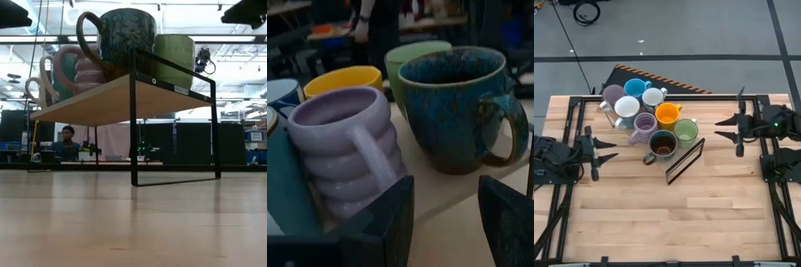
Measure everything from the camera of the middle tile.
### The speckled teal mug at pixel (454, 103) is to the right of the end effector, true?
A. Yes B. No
A

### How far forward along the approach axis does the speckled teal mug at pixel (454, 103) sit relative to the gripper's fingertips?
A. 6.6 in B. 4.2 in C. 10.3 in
B

